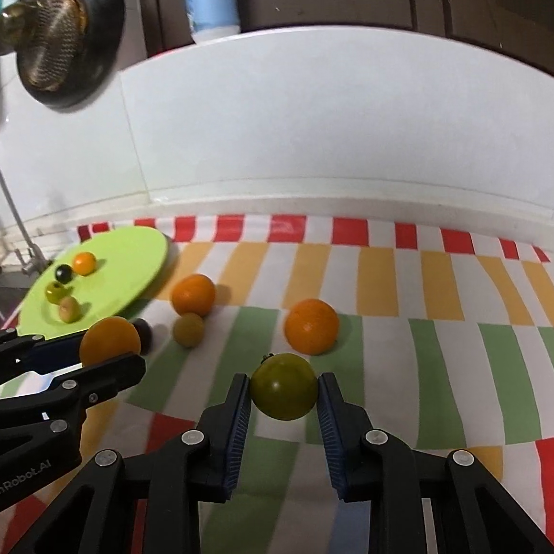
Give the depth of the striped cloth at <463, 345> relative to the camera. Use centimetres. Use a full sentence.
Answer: Measured from the camera, the striped cloth at <463, 345> is 20.5 centimetres away.
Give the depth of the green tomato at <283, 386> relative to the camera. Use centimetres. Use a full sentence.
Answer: Measured from the camera, the green tomato at <283, 386> is 11.0 centimetres away.
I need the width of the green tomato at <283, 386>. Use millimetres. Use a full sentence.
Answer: The real width of the green tomato at <283, 386> is roughly 27 millimetres.
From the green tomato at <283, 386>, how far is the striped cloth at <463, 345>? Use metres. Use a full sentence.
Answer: A string stretched from the green tomato at <283, 386> to the striped cloth at <463, 345> would measure 0.174 metres.
